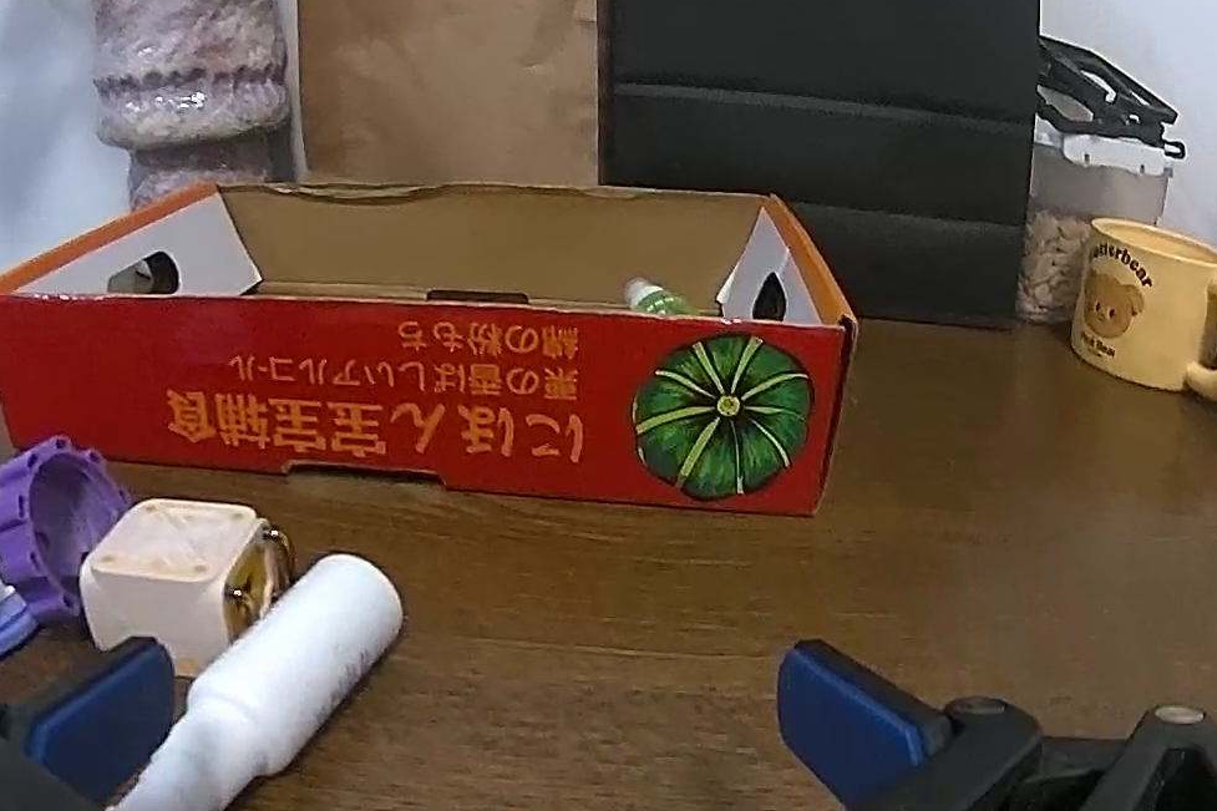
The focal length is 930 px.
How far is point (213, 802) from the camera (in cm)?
18.0
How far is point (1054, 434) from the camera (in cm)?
37.0
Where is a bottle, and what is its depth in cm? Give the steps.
Position in the image: (279, 688)
Opposite edges: (212, 661), (306, 745)
Span in pixels = sqrt((306 - 212)^2 + (745 - 661)^2) = 126 px
Actual span ≈ 2.9 cm
Distance from the camera = focal length * actual span / span in pixels = 930 * 2.9 / 126 = 21.4 cm
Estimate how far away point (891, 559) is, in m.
0.28
